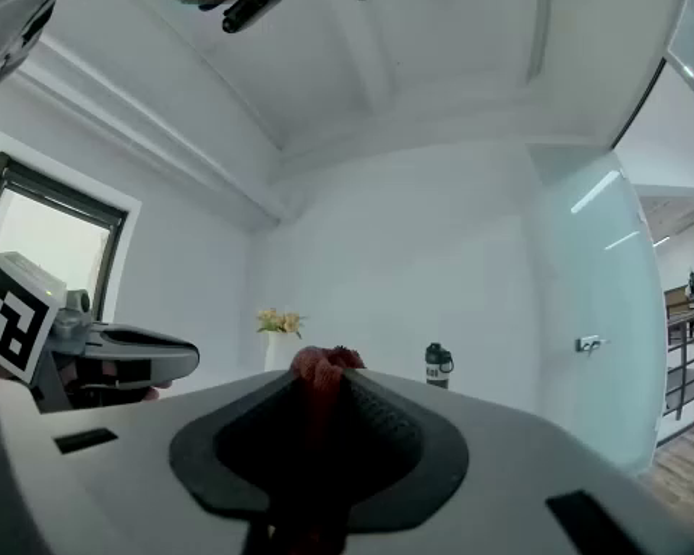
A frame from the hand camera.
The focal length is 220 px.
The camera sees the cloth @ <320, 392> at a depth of 0.10 metres.
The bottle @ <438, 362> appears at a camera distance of 0.67 metres.
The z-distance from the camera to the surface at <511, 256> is 1.19 metres.
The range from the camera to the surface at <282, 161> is 2.08 metres.
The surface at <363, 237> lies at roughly 1.54 metres from the camera.
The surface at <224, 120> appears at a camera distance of 1.46 metres.
